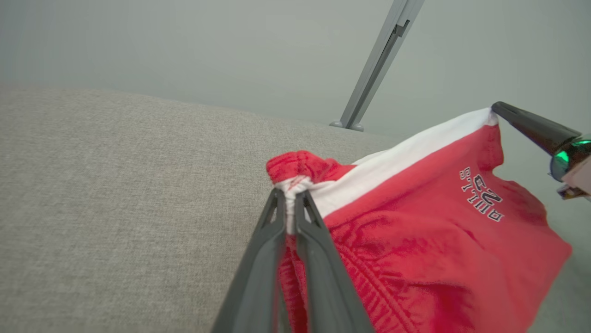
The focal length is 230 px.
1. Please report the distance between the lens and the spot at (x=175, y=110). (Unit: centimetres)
About 24.0 centimetres from the camera.
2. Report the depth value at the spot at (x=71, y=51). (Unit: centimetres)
That's 41.2 centimetres.
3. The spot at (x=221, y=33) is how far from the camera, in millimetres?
About 439 millimetres from the camera.
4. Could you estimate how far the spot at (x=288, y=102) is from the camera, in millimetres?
I'd estimate 564 millimetres.
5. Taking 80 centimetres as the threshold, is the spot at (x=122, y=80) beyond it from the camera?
No
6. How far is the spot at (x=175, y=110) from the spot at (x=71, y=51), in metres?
The distance is about 0.391 metres.
